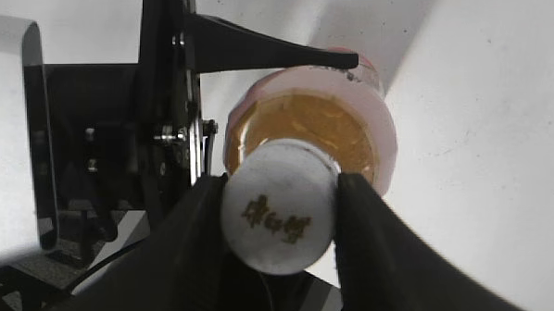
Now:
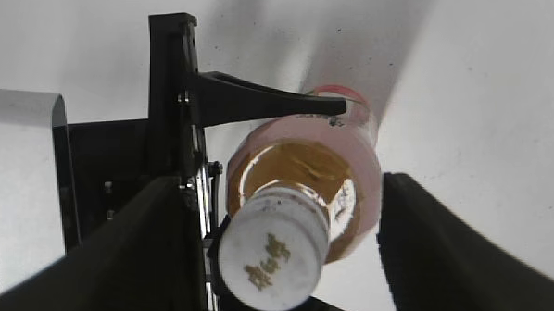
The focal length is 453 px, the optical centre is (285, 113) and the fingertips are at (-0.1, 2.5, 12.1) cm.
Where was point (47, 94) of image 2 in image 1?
[18, 19]
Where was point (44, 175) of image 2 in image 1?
[10, 109]
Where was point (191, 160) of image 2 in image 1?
[184, 112]
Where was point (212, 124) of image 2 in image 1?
[209, 71]
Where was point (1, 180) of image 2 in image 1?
out of view
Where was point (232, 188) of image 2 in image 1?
[232, 140]
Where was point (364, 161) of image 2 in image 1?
[381, 122]
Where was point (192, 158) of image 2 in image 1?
[185, 111]
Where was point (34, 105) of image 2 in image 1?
[3, 29]
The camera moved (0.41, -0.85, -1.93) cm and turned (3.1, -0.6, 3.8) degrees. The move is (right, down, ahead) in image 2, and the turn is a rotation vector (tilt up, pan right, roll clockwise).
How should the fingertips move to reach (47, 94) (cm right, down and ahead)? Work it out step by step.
Same point in image 1: (18, 19)
Lens distortion: small
Without the rotation = (18, 19) rotated by (-3.1, 0.6, -3.8) degrees = (22, 62)
Shift in y = 62 − 94 = -32 px
Pixels from centre = 62 − 113 = -51 px
Depth = (focal length × move down − pixels from centre × move ahead) / shift = (453 × (-0.85) − (-51) × (-1.93)) / (-32) = (-385.05 − 98.43) / (-32) = -483.48 / (-32) = 15.1 cm
Right of the camera = (x − centre x) × depth / focal length = (47 − 285) × 15.1 / 453 = -7.9 cm
Down from the camera = (y − centre y) × depth / focal length = (94 − 113) × 15.1 / 453 = -0.6 cm
From the fingertips = (right, down, depth) − fingertips = (-7.9, -0.6, 15.1) − (-0.1, 2.5, 12.1) = (-7.8, -3.1, 3.0) cm
Between the fingers? no
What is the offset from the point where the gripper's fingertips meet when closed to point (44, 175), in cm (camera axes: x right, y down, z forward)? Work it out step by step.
Same point in image 1: (10, 109)
Lens distortion: small
Without the rotation = (10, 109) rotated by (-3.1, 0.6, -3.8) degrees = (17, 151)
Shift in x = 17 − 44 = -27 px
Pixels from centre = 17 − 285 = -268 px
Depth = (focal length × move right − pixels from centre × move ahead) / shift = (453 × 0.41 − (-268) × (-1.93)) / (-27) = (185.73 − 517.24) / (-27) = -331.51 / (-27) = 12.3 cm
Right of the camera = (x − centre x) × depth / focal length = (44 − 285) × 12.3 / 453 = -6.5 cm
Down from the camera = (y − centre y) × depth / focal length = (175 − 113) × 12.3 / 453 = 1.7 cm
From the fingertips = (right, down, depth) − fingertips = (-6.5, 1.7, 12.3) − (-0.1, 2.5, 12.1) = (-6.4, -0.8, 0.2) cm
Between the fingers? no
